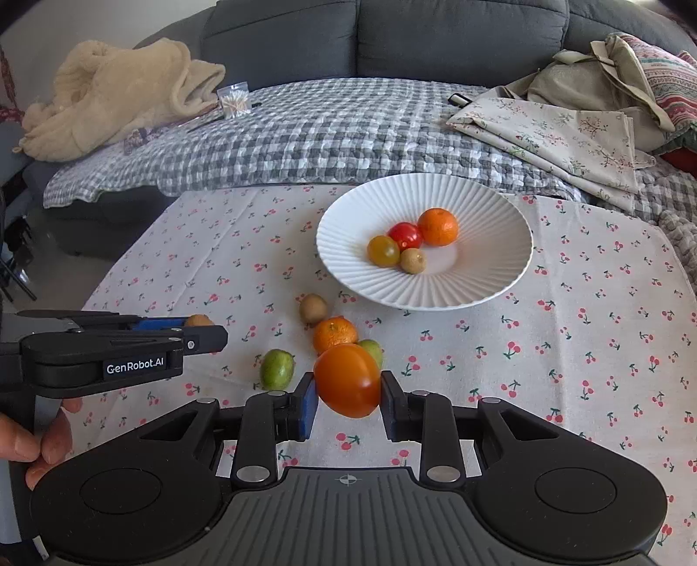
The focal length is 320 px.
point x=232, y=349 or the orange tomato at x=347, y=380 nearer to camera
The orange tomato at x=347, y=380, I think.
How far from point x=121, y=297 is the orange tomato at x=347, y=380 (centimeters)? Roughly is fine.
Straight line: 40 cm.
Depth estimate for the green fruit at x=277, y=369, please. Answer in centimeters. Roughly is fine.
About 25 cm.
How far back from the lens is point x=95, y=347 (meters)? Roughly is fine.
Around 0.11 m.
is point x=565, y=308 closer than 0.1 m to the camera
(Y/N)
N
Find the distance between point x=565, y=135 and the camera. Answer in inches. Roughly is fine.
Estimated at 16 in.
